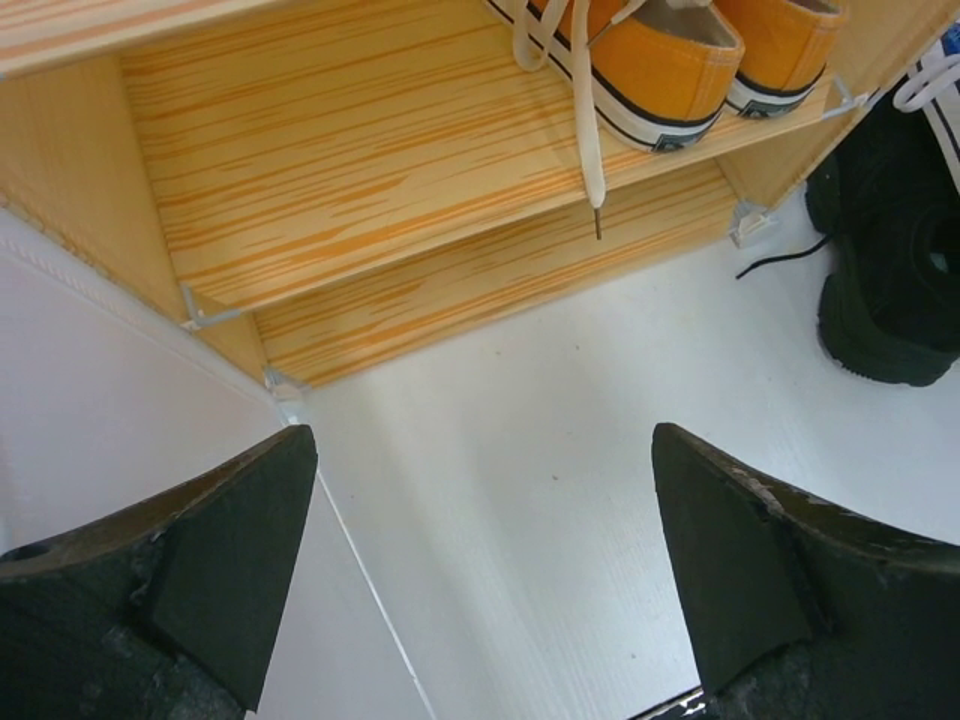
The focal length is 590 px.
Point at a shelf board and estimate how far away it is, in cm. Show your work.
Pixel: (327, 141)
Opposite edges: (155, 189), (558, 78)
Apparent size = √((558 − 155)² + (189 − 78)²) = 418 px
True size ≈ 23.6 cm
Depth = focal length × true size / apparent size = 590 × 23.6 / 418 = 33.3 cm
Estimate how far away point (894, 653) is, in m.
0.06
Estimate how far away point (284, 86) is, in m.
0.34
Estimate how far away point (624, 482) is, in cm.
43.2
